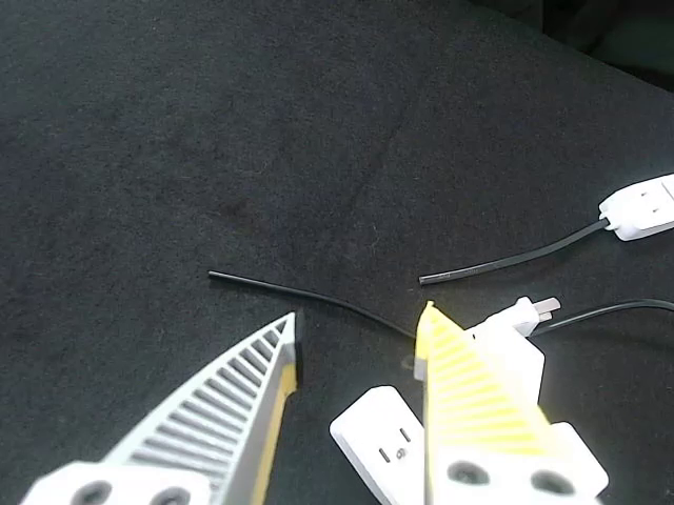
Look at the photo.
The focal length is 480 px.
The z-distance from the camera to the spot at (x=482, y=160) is 29.9 centimetres.
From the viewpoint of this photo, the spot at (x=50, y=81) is 26.3 centimetres away.
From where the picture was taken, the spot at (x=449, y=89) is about 32.3 centimetres away.
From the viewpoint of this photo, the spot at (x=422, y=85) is 32.0 centimetres away.
